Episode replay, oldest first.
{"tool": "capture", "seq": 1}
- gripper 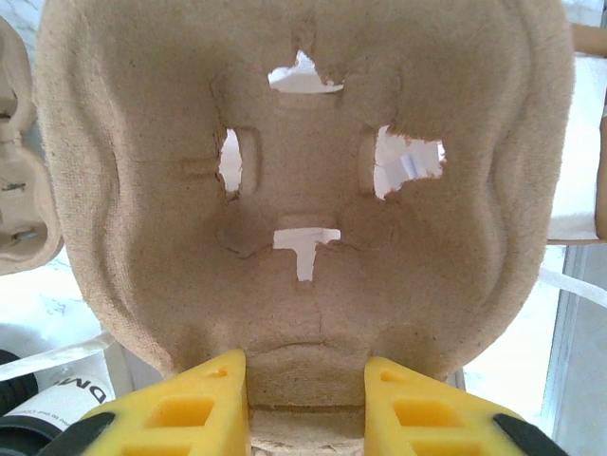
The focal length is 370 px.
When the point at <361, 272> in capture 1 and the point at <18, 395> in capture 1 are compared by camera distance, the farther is the point at <18, 395> in capture 1.
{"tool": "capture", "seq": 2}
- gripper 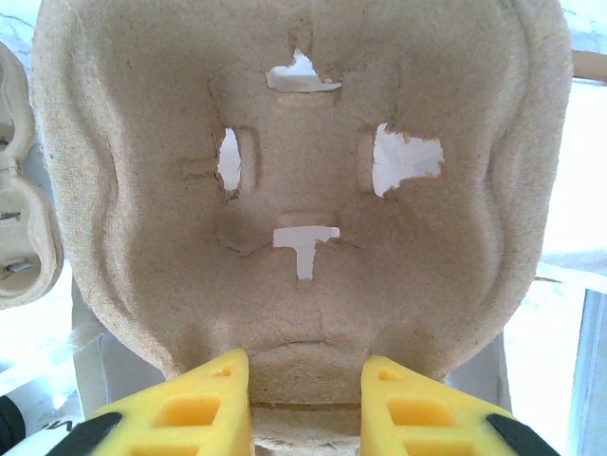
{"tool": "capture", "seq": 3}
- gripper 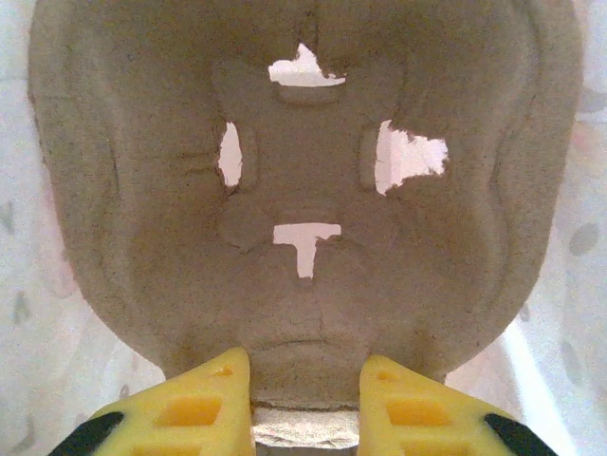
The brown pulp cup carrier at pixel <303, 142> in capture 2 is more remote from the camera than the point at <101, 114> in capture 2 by 4.4 cm.
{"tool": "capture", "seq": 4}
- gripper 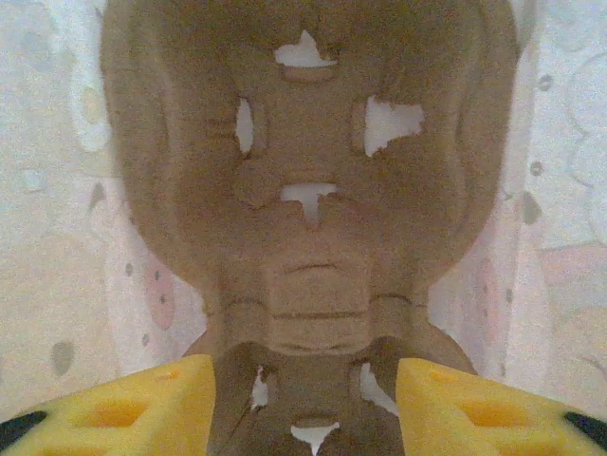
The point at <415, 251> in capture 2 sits 10.3 cm from the camera.
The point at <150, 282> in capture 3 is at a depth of 9.3 cm.
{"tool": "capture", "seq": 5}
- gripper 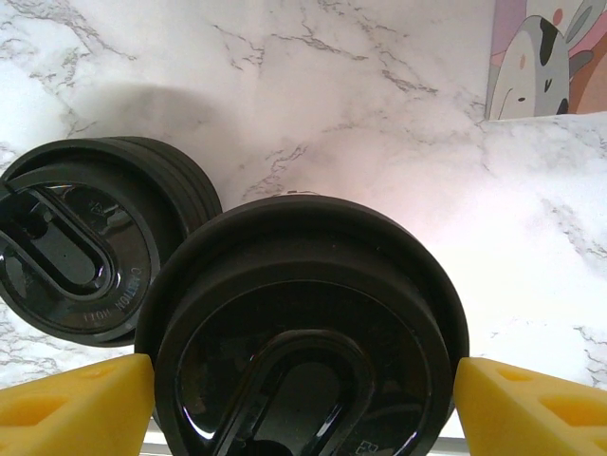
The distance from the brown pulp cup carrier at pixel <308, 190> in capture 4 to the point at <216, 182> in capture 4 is 3.7 cm.
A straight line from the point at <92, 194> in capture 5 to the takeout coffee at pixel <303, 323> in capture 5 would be 9.9 cm long.
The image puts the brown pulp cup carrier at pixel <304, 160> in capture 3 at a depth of 11.7 cm.
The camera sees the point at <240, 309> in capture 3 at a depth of 9.7 cm.
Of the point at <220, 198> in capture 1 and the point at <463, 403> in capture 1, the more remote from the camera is the point at <220, 198> in capture 1.
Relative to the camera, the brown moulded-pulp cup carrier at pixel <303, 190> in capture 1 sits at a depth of 12.0 cm.
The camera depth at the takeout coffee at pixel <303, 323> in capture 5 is 8.2 cm.
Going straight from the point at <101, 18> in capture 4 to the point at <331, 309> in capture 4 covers 9.7 cm.
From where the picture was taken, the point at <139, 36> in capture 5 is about 17.8 cm away.
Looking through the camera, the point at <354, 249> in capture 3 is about 11.2 cm away.
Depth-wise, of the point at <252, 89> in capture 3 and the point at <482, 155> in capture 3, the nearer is the point at <482, 155> in capture 3.
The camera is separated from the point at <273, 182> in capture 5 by 19.7 cm.
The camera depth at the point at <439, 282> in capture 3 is 9.7 cm.
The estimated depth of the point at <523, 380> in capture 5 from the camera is 7.7 cm.
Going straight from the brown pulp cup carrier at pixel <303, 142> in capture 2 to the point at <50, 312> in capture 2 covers 33.4 cm.
